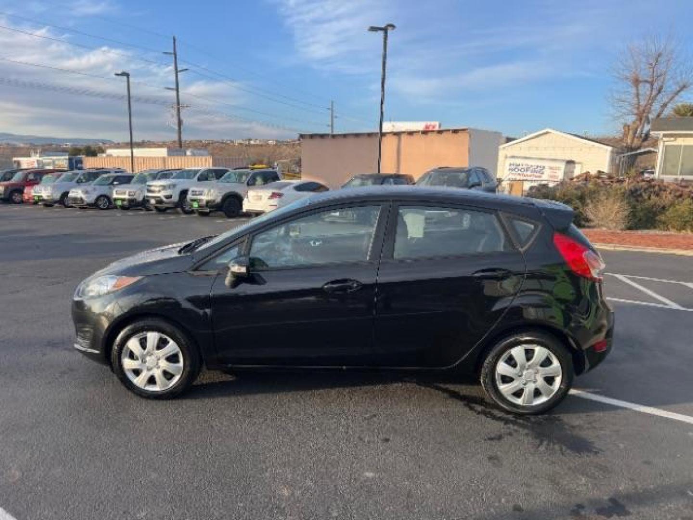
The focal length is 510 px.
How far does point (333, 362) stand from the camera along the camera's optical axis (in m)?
3.78

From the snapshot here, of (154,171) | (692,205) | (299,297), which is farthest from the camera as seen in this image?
(154,171)

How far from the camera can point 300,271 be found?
12.1ft

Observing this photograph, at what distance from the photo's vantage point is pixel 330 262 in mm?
3707

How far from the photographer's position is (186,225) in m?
16.7

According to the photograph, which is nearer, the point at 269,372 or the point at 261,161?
the point at 269,372

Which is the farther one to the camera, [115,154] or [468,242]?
[115,154]

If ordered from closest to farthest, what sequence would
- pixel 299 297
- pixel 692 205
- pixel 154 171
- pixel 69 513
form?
pixel 69 513 → pixel 299 297 → pixel 692 205 → pixel 154 171

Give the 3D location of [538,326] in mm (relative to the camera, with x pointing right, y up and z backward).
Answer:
(1374, -474, -3682)

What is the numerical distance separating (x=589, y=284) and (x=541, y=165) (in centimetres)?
2473

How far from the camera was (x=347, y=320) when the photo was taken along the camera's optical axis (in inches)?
144

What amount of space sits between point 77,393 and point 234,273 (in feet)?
5.41

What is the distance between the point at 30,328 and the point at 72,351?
1.12m

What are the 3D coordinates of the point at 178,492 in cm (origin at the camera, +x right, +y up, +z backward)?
(-92, -128, -282)

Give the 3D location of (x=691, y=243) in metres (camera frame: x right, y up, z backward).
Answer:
(7.92, 0.37, -11.81)

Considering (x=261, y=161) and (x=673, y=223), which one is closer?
(x=673, y=223)

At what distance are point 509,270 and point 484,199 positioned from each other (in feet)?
1.91

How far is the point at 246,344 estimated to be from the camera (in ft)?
12.3

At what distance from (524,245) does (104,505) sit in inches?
121

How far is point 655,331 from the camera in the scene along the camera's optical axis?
5668mm

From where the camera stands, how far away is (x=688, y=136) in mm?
23891

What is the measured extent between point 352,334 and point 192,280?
4.00 feet

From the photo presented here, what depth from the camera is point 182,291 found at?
3.72 m
